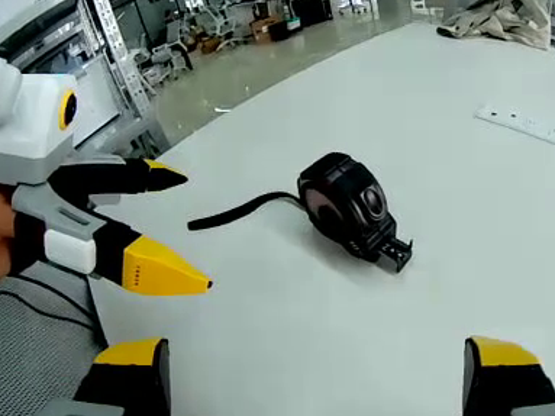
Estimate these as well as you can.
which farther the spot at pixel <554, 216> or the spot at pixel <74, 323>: spot at pixel <74, 323>
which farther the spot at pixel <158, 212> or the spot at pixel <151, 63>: spot at pixel <151, 63>
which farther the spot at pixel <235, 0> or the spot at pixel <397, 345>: spot at pixel <235, 0>
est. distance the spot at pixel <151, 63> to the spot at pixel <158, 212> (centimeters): 471.4
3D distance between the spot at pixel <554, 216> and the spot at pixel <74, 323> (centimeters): 55.5
